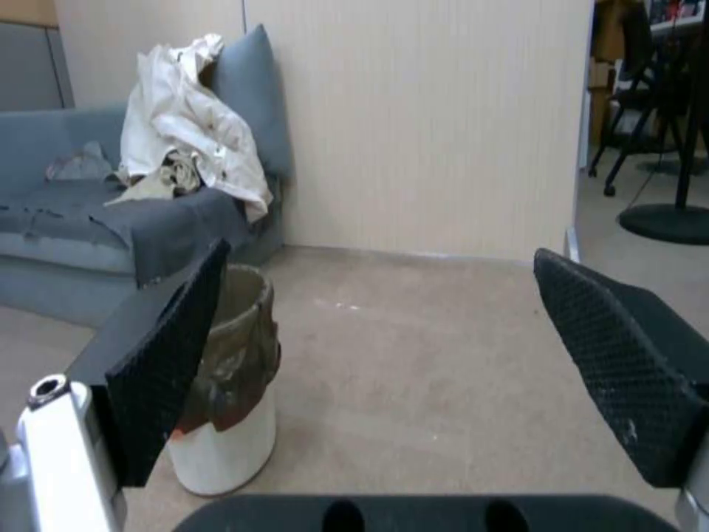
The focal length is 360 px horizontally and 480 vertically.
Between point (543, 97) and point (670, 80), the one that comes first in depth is point (543, 97).
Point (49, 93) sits 1.89 metres from the camera.
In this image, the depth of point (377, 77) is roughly 1.35 metres.
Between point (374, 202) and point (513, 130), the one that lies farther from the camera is point (374, 202).
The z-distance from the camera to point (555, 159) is 1.22 metres.
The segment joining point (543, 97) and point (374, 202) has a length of 0.66 metres.
